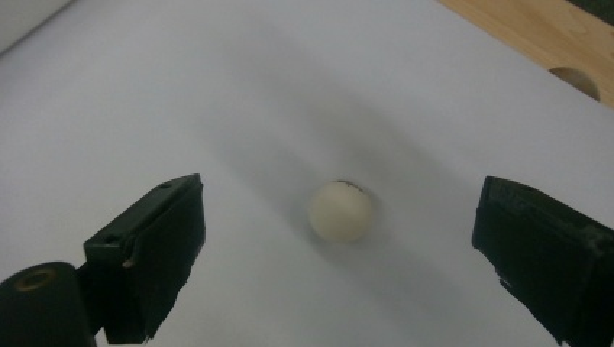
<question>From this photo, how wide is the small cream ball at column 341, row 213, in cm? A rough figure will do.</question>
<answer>In reality, the small cream ball at column 341, row 213 is 4 cm wide.</answer>
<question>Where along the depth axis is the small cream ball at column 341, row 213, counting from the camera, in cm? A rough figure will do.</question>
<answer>From the lens, the small cream ball at column 341, row 213 is about 19 cm away.</answer>
